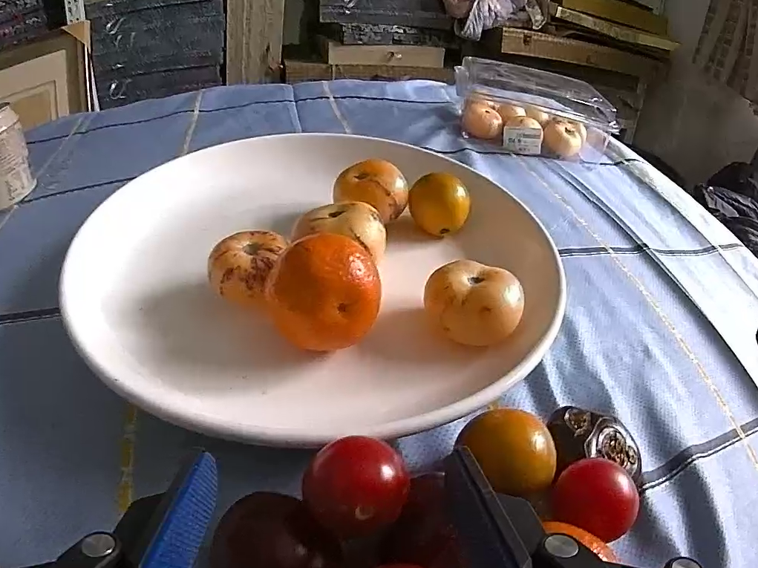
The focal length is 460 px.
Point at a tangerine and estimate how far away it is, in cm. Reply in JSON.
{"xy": [323, 291], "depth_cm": 17.1}
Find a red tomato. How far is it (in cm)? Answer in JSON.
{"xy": [356, 482], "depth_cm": 11.3}
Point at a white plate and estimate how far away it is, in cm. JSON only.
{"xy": [208, 364], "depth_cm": 19.3}
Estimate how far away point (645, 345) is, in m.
0.22
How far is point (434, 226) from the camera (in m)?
0.26
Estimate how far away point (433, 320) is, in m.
0.20
